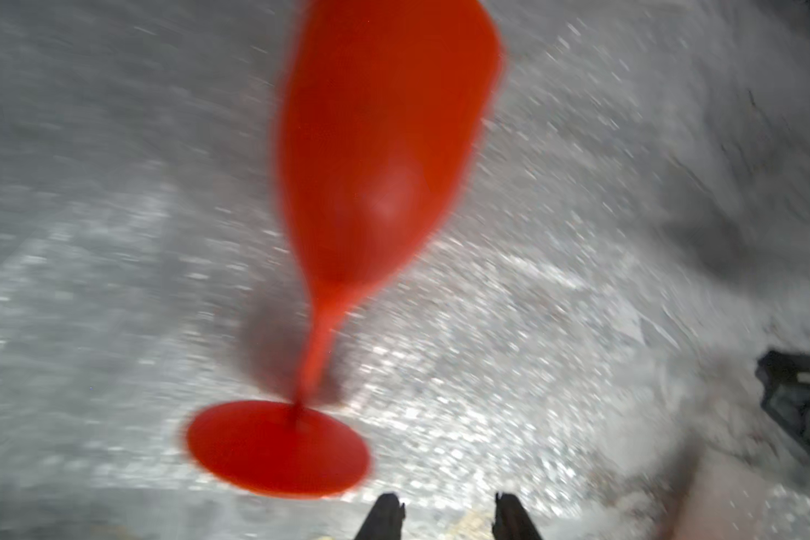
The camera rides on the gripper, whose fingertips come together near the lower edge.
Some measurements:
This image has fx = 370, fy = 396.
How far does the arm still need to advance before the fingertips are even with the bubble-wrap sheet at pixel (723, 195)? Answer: Approximately 0.201 metres.
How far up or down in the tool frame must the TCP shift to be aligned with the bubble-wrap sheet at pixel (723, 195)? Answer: 0.042 metres up.
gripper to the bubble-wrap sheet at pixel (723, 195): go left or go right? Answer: Right.
